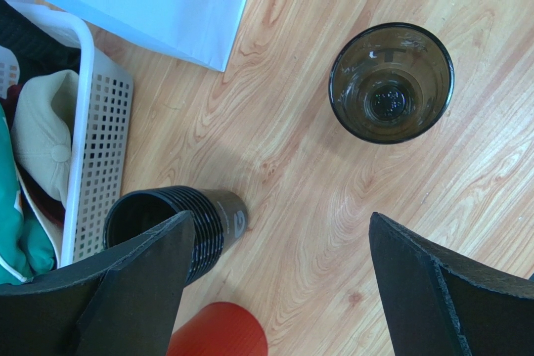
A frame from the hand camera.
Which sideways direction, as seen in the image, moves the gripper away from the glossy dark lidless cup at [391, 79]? left
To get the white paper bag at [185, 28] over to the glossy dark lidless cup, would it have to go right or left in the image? right
